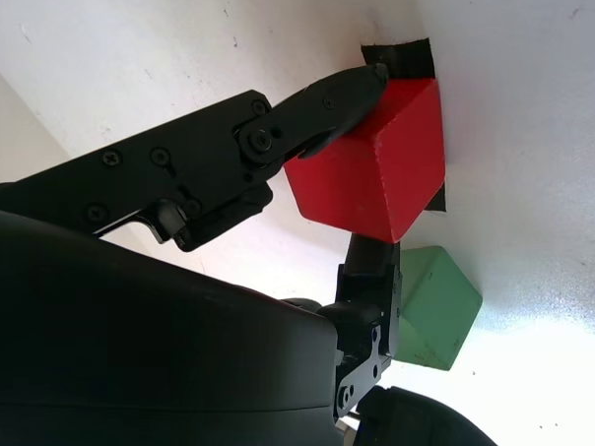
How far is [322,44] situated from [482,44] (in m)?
0.067

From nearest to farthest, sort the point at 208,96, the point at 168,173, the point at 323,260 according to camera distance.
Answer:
the point at 168,173 < the point at 208,96 < the point at 323,260

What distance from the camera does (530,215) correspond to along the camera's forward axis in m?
0.162

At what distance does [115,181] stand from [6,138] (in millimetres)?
638

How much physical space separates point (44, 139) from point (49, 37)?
305mm

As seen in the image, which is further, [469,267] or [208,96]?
[208,96]

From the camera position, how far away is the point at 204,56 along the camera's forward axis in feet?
0.735

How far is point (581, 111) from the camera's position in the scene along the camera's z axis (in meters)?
0.123

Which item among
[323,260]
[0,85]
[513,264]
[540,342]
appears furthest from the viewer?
[0,85]

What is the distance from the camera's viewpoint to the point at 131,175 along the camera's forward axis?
0.253 ft

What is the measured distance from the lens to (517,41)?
121 mm

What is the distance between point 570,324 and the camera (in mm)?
190

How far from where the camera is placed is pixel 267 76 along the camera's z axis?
0.203 metres

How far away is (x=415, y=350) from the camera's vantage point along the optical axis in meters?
0.214

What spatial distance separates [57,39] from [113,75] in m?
0.074

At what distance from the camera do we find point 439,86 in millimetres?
148

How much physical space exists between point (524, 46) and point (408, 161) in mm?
50

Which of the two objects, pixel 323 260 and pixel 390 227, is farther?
pixel 323 260

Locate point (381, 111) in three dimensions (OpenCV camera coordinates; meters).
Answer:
(0.028, -0.036, 0.126)

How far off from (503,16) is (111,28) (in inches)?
9.90

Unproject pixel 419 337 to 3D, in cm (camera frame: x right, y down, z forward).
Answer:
(6.4, 6.0, 20.1)

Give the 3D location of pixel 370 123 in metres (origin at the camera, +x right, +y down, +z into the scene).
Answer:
(0.023, -0.031, 0.121)

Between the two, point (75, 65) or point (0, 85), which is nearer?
point (75, 65)
